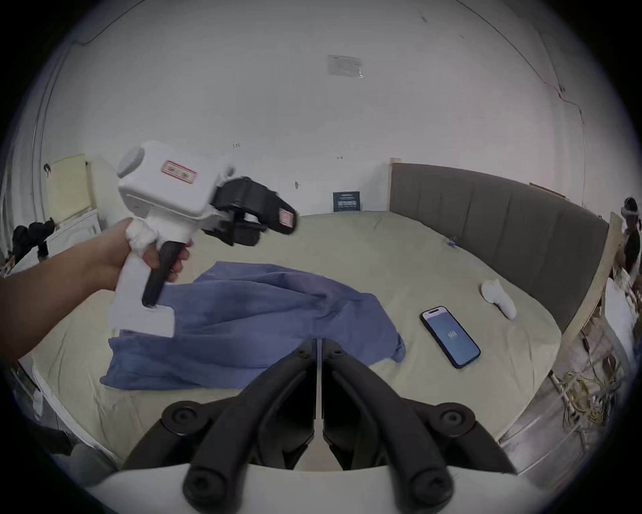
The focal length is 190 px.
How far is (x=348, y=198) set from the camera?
3.872ft

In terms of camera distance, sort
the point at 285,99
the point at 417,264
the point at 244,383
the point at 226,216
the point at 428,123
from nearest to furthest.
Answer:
the point at 226,216 → the point at 244,383 → the point at 417,264 → the point at 285,99 → the point at 428,123

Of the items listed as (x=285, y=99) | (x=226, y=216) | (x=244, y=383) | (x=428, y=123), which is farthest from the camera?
(x=428, y=123)

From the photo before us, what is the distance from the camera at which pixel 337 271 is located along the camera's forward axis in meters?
0.540

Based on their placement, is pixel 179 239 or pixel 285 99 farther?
pixel 285 99

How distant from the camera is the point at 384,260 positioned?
1.871ft

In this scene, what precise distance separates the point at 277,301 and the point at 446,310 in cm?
38.0

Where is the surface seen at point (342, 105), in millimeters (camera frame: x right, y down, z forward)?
(130, -915, 902)

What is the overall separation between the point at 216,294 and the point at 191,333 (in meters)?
0.121

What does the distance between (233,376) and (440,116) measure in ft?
5.844

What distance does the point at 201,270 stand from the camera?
56.4 cm

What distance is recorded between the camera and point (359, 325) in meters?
0.341

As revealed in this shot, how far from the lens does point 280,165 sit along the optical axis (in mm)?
1021

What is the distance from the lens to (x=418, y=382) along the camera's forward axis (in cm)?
24.1

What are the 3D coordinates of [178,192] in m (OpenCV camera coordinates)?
(-0.138, -0.063, 0.143)

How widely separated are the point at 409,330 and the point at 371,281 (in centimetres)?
17.6

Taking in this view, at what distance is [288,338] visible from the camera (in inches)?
12.80

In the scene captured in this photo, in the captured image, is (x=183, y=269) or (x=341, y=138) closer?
(x=183, y=269)

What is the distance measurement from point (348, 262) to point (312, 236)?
0.261m

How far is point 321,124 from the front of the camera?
947 mm

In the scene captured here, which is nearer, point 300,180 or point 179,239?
point 179,239

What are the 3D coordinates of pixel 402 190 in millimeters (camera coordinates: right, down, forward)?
(454, -376, 963)

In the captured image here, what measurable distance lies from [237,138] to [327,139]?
531 millimetres
